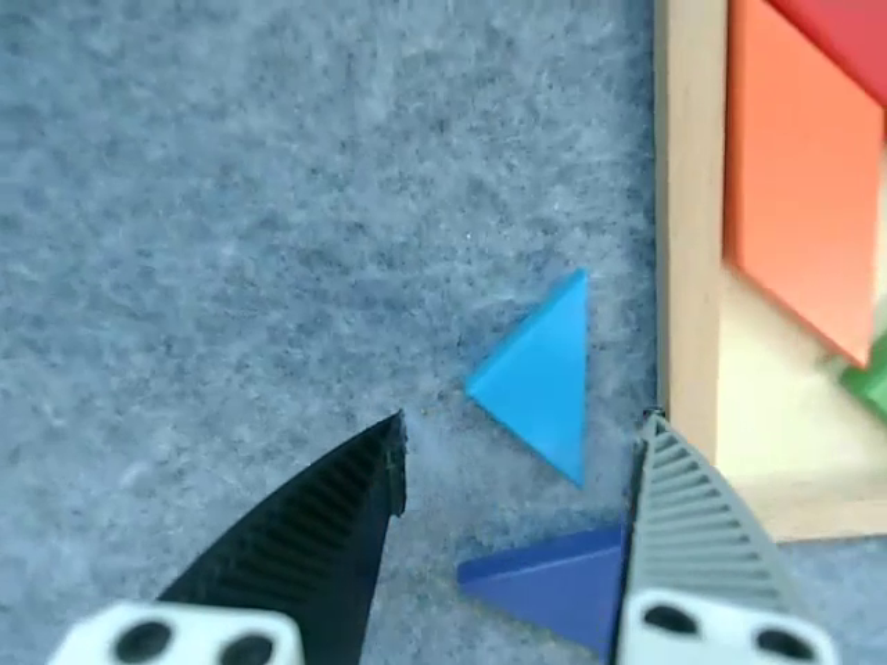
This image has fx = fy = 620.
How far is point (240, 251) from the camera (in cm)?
12.3
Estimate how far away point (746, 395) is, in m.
0.129
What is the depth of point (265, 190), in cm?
11.9
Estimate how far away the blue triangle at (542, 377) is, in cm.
12.2
